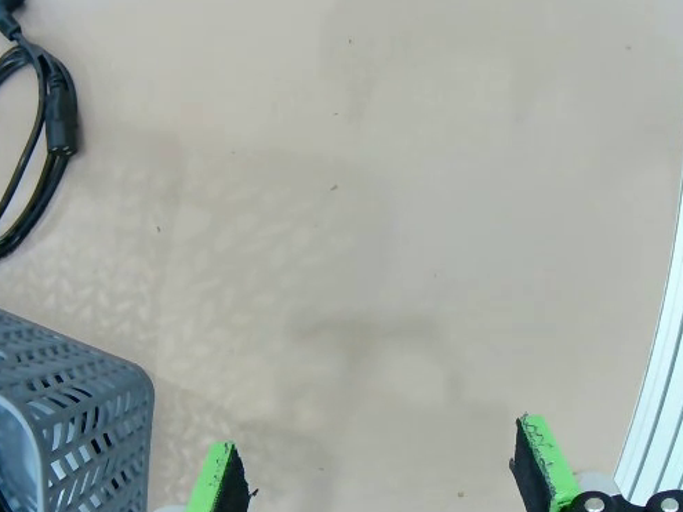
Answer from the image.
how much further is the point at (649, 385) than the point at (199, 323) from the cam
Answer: about 106mm
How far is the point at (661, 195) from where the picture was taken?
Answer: about 258mm
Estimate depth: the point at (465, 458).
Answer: about 275mm
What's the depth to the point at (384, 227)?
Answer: about 280mm
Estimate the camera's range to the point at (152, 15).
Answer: about 298mm
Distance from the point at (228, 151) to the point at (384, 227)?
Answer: about 104mm
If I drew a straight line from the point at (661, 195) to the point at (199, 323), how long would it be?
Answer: about 293mm
